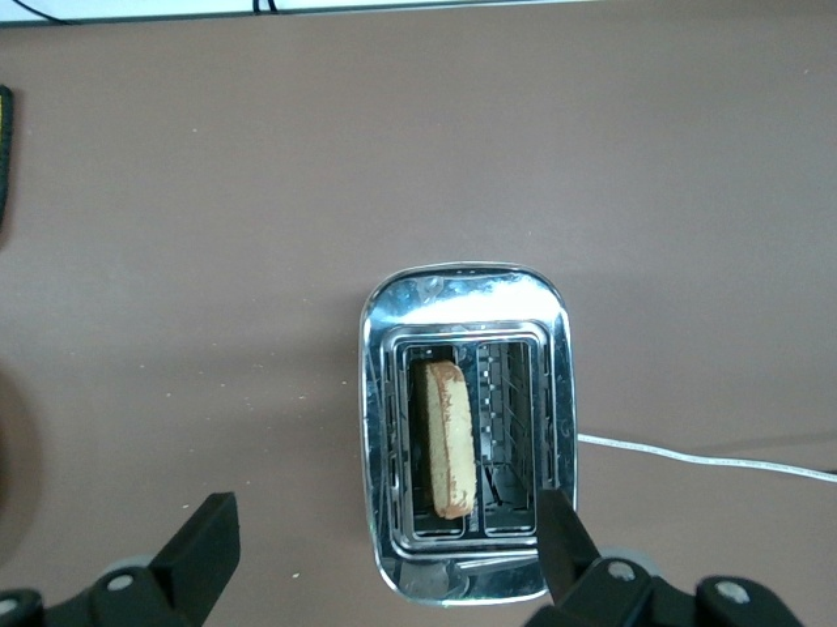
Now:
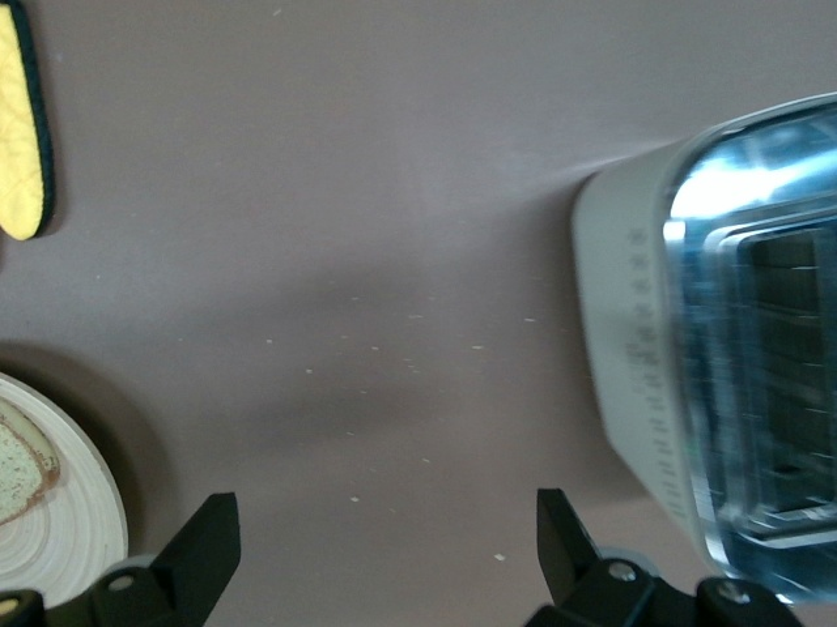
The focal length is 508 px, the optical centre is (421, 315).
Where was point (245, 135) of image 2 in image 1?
[154, 210]
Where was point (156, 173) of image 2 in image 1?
[82, 225]
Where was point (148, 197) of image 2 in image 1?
[72, 242]
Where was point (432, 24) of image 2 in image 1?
[303, 157]
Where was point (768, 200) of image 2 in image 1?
[421, 322]
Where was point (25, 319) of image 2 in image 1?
out of view
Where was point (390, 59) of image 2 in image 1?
[269, 176]
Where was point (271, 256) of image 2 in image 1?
[156, 302]
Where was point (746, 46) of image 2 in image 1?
[521, 210]
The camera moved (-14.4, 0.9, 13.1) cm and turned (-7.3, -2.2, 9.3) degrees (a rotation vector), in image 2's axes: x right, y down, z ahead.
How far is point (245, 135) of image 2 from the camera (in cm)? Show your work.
In image 1: (154, 210)
Lens distortion: small
Without the rotation = (154, 210) rotated by (7.3, 2.2, -9.3) degrees = (152, 188)
Disparity in x = 152 - 245 = -93 px
Pixels from centre = 152 - 421 = -269 px
Depth = (focal length × move right - pixels from centre × move ahead) / disparity = (508 × (-14.4) - (-269) × 13.1) / (-93) = (-7315.2 - (-3523.9)) / (-93) = -3791.3 / (-93) = 40.8 cm
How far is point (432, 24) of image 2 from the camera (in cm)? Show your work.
In image 1: (303, 157)
Lens distortion: small
Without the rotation = (303, 157) rotated by (7.3, 2.2, -9.3) degrees = (288, 106)
Disparity in x = 288 - 432 = -144 px
Pixels from centre = 288 - 421 = -133 px
Depth = (focal length × move right - pixels from centre × move ahead) / disparity = (508 × (-14.4) - (-133) × 13.1) / (-144) = (-7315.2 - (-1742.3)) / (-144) = -5572.9 / (-144) = 38.7 cm
